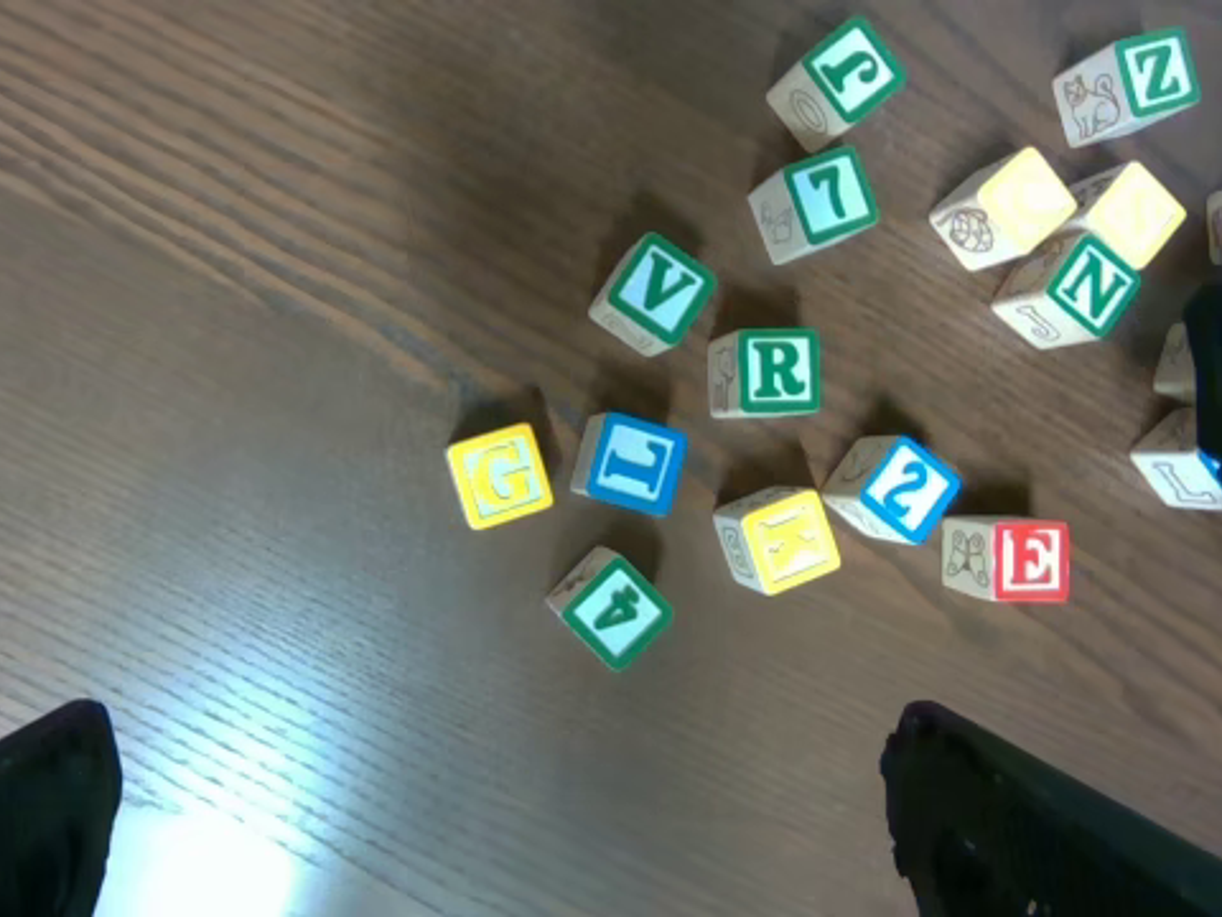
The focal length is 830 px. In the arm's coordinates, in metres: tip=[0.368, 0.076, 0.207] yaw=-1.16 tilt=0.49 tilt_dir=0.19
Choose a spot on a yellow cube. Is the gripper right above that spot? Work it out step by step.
Yellow cube: pixel (497, 467)
Spot straight below the gripper: (424, 562)
Offset right in the image ≈ 0.023 m
Offset up in the image ≈ 0.035 m
Image right, in the arm's axes = (cos(yaw), sin(yaw)) = (cos(-1.16), sin(-1.16)) = (0.399, -0.917)
Image up, in the arm's axes = (-sin(yaw), cos(yaw)) = (0.917, 0.399)
Move = offset right * image right + offset up * image up = 0.023 * (0.399, -0.917) + 0.035 * (0.917, 0.399) = (0.041, -0.007) m
Goal = tip + move = (0.368, 0.076) + (0.041, -0.007) = (0.409, 0.069) m
Length of the move = sqrt(0.041^2 + (-0.007)^2) = 0.042 m
Lined up (within 0.02 m)? 0.042 >= 0.02, so no
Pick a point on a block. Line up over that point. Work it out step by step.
Block: pixel (1131, 87)
Spot straight below the gripper: (424, 562)
Offset right in the image ≈ 0.258 m
Offset up in the image ≈ 0.178 m
Image right, in the arm's axes = (cos(yaw), sin(yaw)) = (cos(-1.16), sin(-1.16)) = (0.399, -0.917)
Image up, in the arm's axes = (-sin(yaw), cos(yaw)) = (0.917, 0.399)
Move = offset right * image right + offset up * image up = 0.258 * (0.399, -0.917) + 0.178 * (0.917, 0.399) = (0.266, -0.166) m
Goal = tip + move = (0.368, 0.076) + (0.266, -0.166) = (0.634, -0.090) m
Length of the move = sqrt(0.266^2 + (-0.166)^2) = 0.314 m
Already lined up (within 0.02 m)? 0.314 >= 0.02, so no
